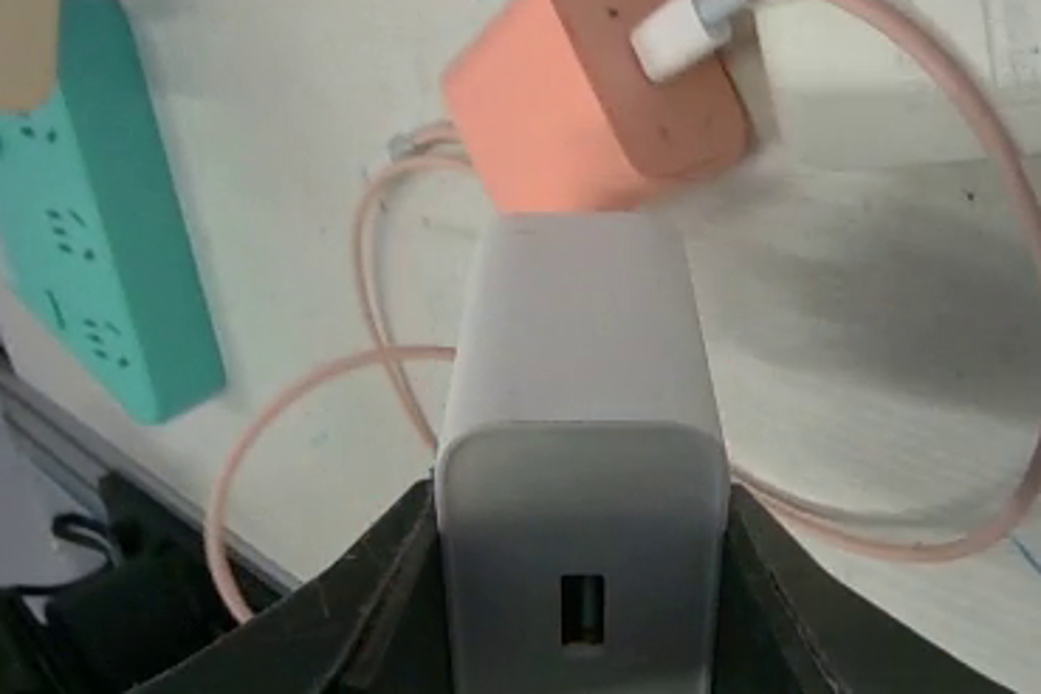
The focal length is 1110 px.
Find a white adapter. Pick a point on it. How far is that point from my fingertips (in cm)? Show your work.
Where the fingertips would meet: pixel (584, 509), depth: about 14.9 cm
White adapter: pixel (582, 472), depth: about 11.5 cm
Forward = object depth - fingertip depth = 11.5 - 14.9 = -3.4 cm
Right of the fingertips: about 0.0 cm
Down from the fingertips: about -0.8 cm
Total distance = sqrt(forward^2 + right^2 + down^2) = sqrt((-3.4)^2 + 0.0^2 + (-0.8)^2) = 3.5 cm
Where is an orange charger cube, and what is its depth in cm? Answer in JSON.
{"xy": [562, 119], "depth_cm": 17.9}
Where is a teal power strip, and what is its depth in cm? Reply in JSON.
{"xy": [74, 173], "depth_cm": 36.2}
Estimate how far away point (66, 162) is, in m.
0.362
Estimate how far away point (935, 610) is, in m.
0.202
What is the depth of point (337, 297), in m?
0.327
